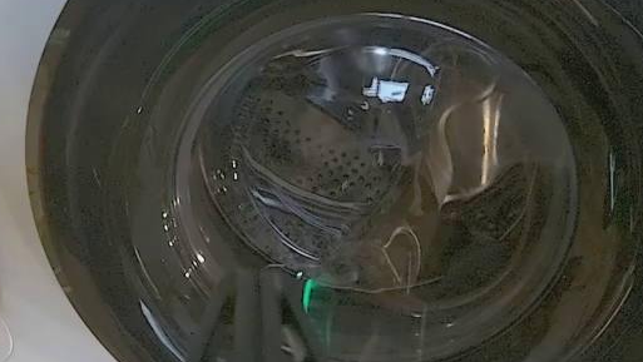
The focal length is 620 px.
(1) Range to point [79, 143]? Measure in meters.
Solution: 0.425 meters
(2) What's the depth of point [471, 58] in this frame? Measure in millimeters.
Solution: 407 millimeters
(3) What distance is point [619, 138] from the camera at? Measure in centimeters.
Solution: 39.9 centimeters
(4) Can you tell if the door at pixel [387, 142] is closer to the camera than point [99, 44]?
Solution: No
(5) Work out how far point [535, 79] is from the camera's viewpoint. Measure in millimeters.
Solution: 399 millimeters
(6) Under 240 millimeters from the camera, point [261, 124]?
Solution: No
